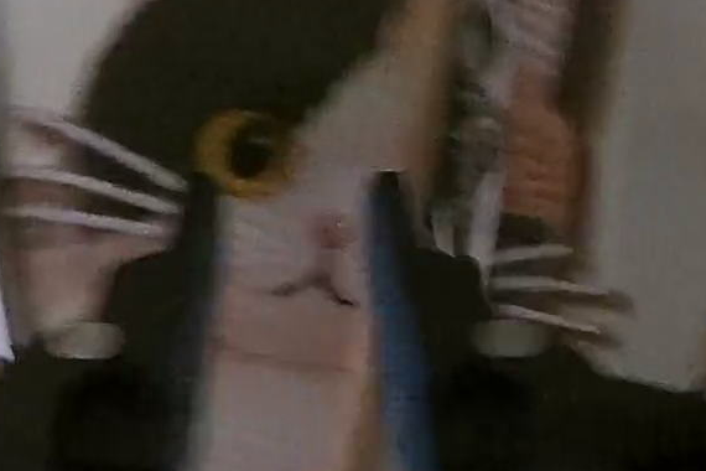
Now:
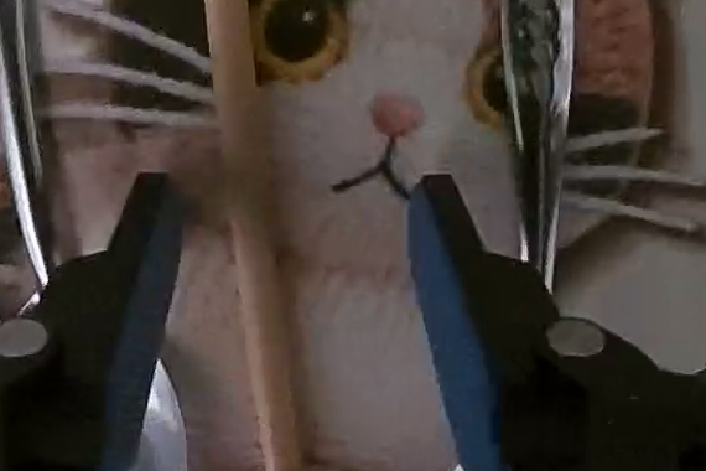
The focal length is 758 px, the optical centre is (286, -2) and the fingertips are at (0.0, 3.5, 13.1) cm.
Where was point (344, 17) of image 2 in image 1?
[296, 143]
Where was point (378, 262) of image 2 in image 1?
[310, 358]
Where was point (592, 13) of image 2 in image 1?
[522, 145]
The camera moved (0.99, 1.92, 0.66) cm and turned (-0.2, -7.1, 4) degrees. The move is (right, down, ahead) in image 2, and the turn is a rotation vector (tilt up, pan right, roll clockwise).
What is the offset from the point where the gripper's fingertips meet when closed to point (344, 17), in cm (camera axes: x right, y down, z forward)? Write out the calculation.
Match in image 1: (296, 143)
Lens distortion: small
Without the rotation = (296, 143) rotated by (0.2, 7.1, -4) degrees = (401, 137)
Disparity in y = 137 - 17 = 120 px
Pixels from centre = 137 - (-2) = 139 px
Depth = (focal length * move down - pixels from centre * move ahead) / disparity = (758 * 1.92 - 139 * 0.66) / 120 = (1455.36 - 91.74) / 120 = 1363.62 / 120 = 11.4 cm
Right of the camera = (x - centre x) * depth / focal length = (344 - 286) * 11.4 / 758 = 0.9 cm
Down from the camera = (y - centre y) * depth / focal length = (17 - (-2)) * 11.4 / 758 = 0.3 cm
Offset = (right, down, depth) - fingertips = (0.9, 0.3, 11.4) - (0.0, 3.5, 13.1) = (0.9, -3.2, -1.7) cm
Would closing now pinch that exact spot? no
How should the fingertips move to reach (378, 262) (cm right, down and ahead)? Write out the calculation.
Match in image 1: (310, 358)
Lens distortion: too large to triangulate
Estimated depth ≈ 12.4 cm
Right of the camera ≈ 1.6 cm
Down from the camera ≈ 4.5 cm
Offset = (right, down, depth) - fingertips = (1.6, 4.5, 12.4) - (0.0, 3.5, 13.1) = (1.6, 1.0, -0.7) cm
Would closing now pinch that exact spot? yes
